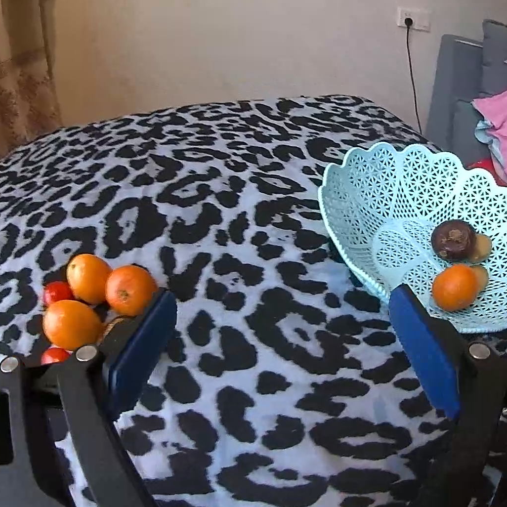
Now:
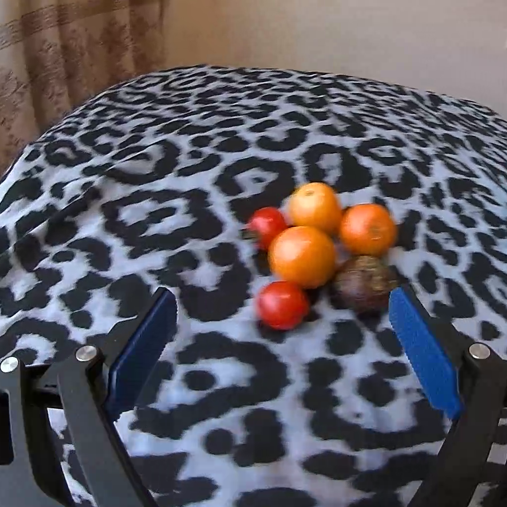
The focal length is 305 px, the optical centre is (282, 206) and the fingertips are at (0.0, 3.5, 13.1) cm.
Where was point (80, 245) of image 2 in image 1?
out of view
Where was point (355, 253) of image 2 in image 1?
[117, 314]
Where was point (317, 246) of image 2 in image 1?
[71, 316]
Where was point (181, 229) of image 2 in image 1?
[12, 306]
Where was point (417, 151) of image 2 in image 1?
[230, 180]
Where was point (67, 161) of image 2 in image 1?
out of view
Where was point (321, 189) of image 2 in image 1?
[83, 260]
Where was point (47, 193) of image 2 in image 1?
out of view
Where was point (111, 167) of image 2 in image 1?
out of view
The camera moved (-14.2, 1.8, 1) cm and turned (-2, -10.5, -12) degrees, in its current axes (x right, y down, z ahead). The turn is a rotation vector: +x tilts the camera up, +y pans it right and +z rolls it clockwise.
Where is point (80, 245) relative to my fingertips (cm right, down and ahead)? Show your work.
Match in image 1: out of view, so can't triangulate
Depth ≈ 18.7 cm
Right of the camera ≈ -14.8 cm
Down from the camera ≈ 2.9 cm
From the fingertips = (right, down, depth) - fingertips = (-14.8, 2.9, 18.7) - (0.0, 3.5, 13.1) = (-14.8, -0.6, 5.6) cm
Between the fingers? no
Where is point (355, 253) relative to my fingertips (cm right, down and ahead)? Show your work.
Match in image 1: (117, 314)
Lens distortion: too large to triangulate
Depth ≈ 19.7 cm
Right of the camera = (x - centre x) · depth / focal length = (355 - 282) · 19.7 / 305 = 4.7 cm
Down from the camera = (y - centre y) · depth / focal length = (253 - 206) · 19.7 / 305 = 3.0 cm
From the fingertips = (right, down, depth) - fingertips = (4.7, 3.0, 19.7) - (0.0, 3.5, 13.1) = (4.7, -0.5, 6.6) cm
Between the fingers? no
